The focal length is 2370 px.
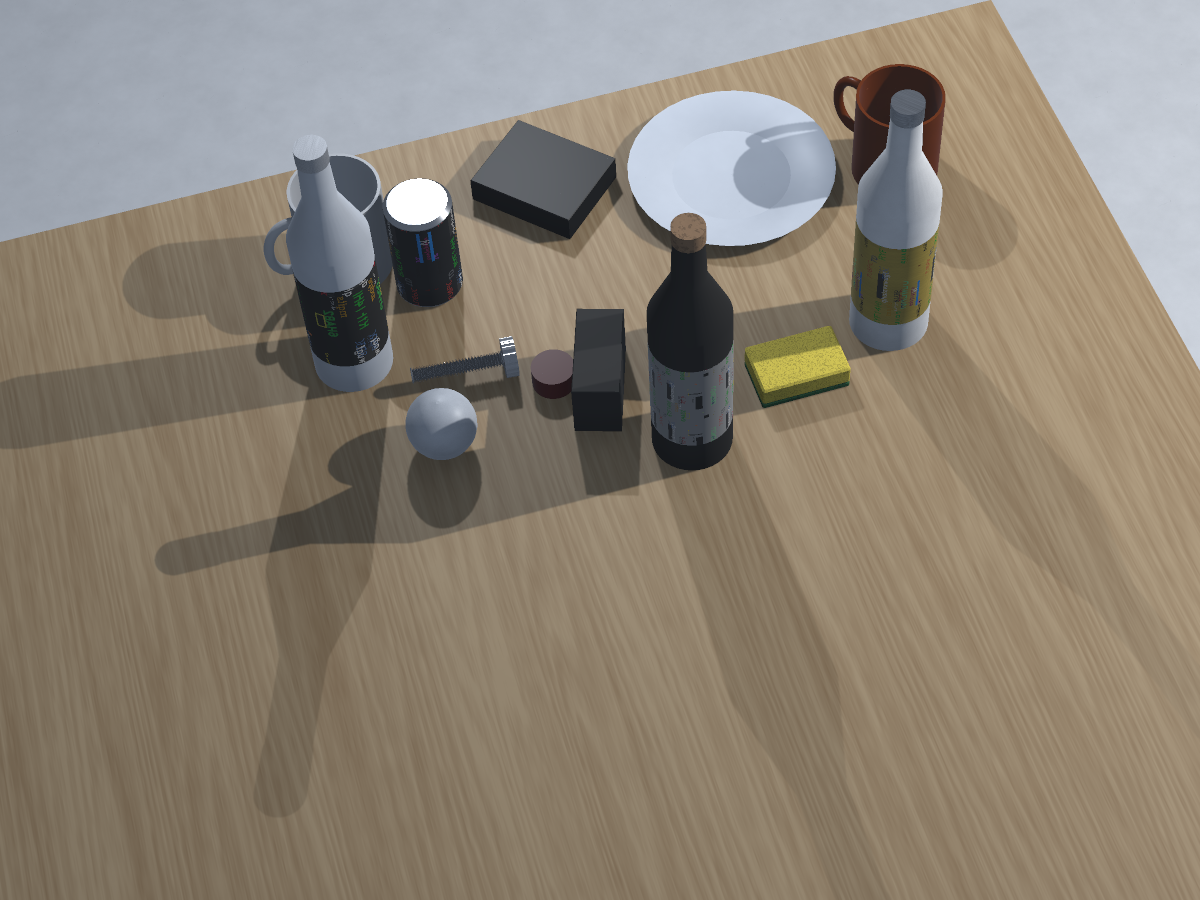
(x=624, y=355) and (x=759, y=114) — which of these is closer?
(x=624, y=355)

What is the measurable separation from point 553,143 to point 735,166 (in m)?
0.186

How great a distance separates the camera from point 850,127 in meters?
2.398

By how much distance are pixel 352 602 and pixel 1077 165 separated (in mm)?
864

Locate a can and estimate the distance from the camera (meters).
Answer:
[423,242], 2.237 meters

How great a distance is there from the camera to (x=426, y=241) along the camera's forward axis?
2.236 metres

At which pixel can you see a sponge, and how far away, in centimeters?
(797, 366), 222.5 centimeters

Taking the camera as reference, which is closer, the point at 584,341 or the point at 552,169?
the point at 584,341

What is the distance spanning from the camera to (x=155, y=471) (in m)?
2.219

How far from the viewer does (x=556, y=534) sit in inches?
85.01

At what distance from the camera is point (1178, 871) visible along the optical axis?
6.368ft

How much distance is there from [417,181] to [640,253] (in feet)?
0.794

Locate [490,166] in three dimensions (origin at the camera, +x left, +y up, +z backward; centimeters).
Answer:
(11.0, 28.6, -238.4)

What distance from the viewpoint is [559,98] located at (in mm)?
3380

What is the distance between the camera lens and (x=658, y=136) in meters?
2.421

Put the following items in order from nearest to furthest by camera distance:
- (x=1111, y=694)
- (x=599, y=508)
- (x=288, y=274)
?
(x=1111, y=694), (x=599, y=508), (x=288, y=274)

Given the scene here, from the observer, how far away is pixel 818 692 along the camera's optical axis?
2052 mm

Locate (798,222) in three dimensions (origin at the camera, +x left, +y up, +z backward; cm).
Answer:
(-19.6, 22.5, -234.2)

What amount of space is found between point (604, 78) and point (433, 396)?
4.352 feet
